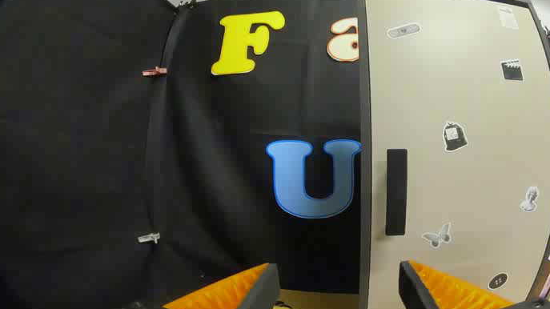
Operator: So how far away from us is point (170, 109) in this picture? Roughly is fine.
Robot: Approx. 95 cm.
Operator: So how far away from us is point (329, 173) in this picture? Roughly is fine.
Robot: Approx. 83 cm.
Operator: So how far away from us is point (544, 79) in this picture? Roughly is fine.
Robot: Approx. 23 cm.
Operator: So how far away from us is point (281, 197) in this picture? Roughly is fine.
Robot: Approx. 87 cm.
